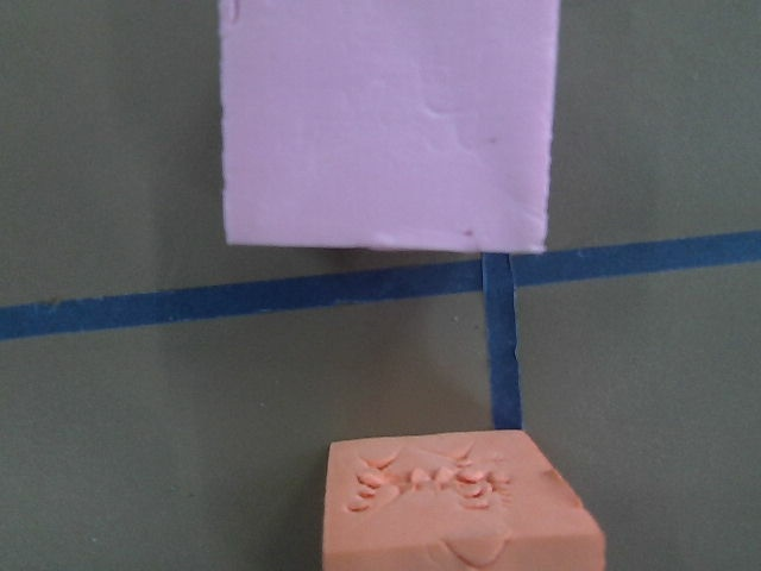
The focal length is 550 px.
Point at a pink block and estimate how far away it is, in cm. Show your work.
Position in the image: (385, 118)
Endpoints: (224, 126), (551, 126)
Size in the image = 551 - 224 = 327 px
Actual size: about 6.1 cm
Distance from the camera = focal length * actual size / size in the image = 550 * 6.1 / 327 = 10.3 cm
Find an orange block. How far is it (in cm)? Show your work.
Position in the image: (458, 506)
Endpoints: (325, 500), (579, 500)
Size in the image = 579 - 325 = 254 px
Actual size: about 6.0 cm
Distance from the camera = focal length * actual size / size in the image = 550 * 6.0 / 254 = 13.0 cm
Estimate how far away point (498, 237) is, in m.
0.107
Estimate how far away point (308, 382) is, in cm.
16.9
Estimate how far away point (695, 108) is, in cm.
16.5
